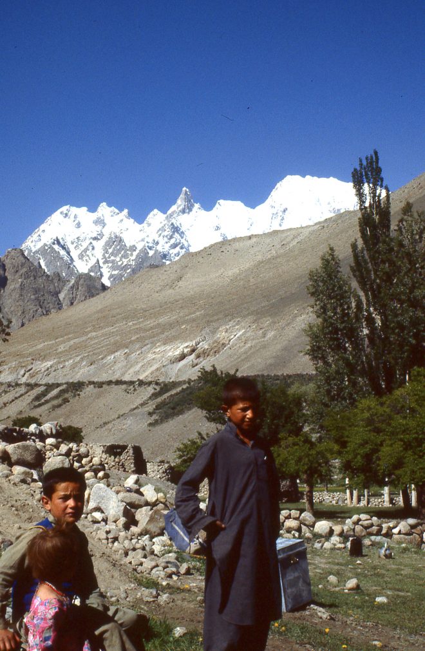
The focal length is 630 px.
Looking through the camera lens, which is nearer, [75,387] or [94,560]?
[94,560]

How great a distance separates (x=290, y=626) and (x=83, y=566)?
13.4 ft

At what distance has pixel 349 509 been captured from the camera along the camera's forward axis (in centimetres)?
2644

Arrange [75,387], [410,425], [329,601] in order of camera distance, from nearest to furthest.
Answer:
[329,601] → [410,425] → [75,387]

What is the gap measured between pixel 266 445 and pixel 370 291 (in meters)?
23.6

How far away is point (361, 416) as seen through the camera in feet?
70.4

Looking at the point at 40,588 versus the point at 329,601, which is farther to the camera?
the point at 329,601

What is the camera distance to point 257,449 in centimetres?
373

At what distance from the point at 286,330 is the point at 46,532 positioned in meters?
70.2

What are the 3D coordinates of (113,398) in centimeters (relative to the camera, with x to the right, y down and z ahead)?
(-943, 696, 6009)

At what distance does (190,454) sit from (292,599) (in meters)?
19.3

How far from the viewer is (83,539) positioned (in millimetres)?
3666

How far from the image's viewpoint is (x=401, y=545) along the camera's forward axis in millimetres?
15258

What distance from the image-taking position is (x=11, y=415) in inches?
2621

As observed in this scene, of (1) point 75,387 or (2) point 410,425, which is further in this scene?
(1) point 75,387

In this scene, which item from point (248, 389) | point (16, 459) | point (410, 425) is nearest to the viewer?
point (248, 389)

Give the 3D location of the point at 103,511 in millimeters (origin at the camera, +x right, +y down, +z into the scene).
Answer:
(-2140, 3650, 12430)

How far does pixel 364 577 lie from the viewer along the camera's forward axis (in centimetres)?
1091

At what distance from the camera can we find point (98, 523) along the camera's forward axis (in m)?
11.8

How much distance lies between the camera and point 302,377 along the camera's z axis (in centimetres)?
5359

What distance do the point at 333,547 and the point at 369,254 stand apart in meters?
16.0

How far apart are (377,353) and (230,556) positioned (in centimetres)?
2167

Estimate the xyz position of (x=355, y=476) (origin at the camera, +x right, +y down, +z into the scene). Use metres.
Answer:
(4.87, 5.12, 21.55)
